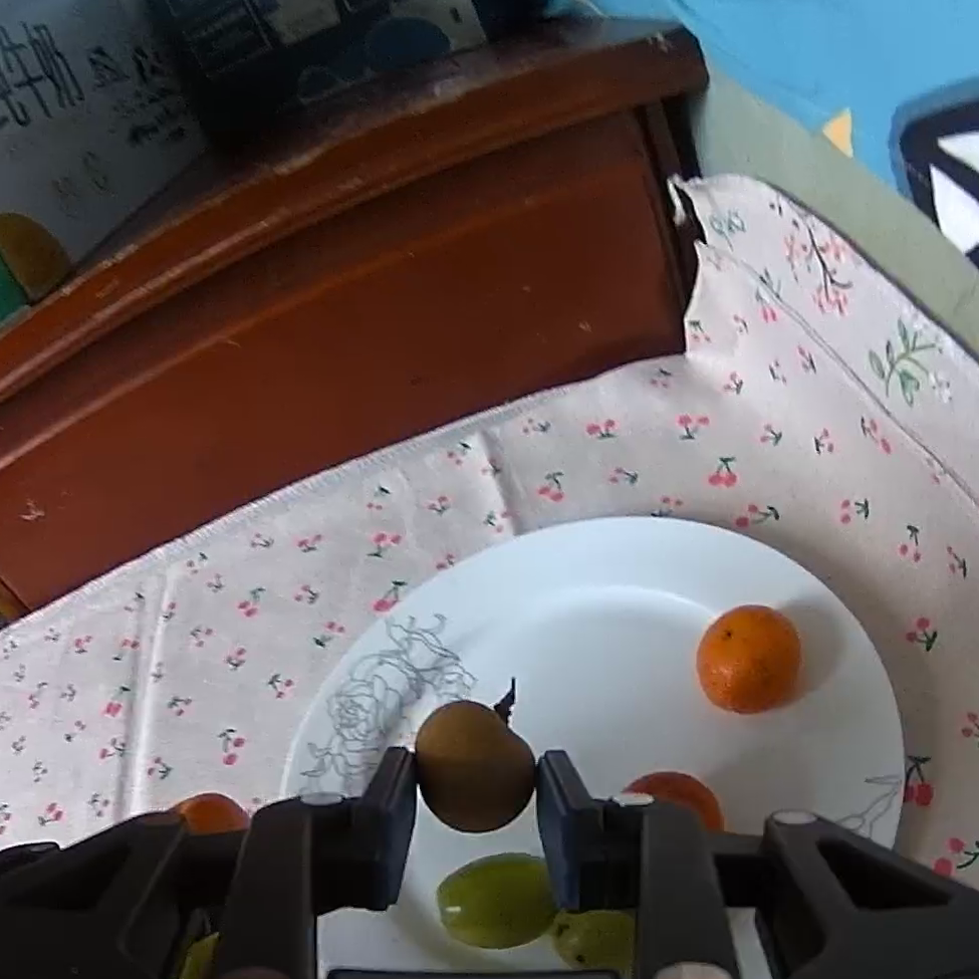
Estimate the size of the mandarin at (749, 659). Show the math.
Actual span ≈ 3.2 cm
Endpoints: (749, 605), (749, 714)
Span in pixels = 714 − 605 = 109 px
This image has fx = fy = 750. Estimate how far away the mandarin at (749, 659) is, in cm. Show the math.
Depth = focal length × actual span / span in pixels = 750 × 3.2 / 109 = 22.0 cm
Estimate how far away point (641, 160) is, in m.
0.291
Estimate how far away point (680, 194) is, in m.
0.303
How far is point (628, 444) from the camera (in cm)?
33.2
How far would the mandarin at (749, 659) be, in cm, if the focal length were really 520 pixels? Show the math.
Depth = focal length × actual span / span in pixels = 520 × 3.2 / 109 = 15.3 cm
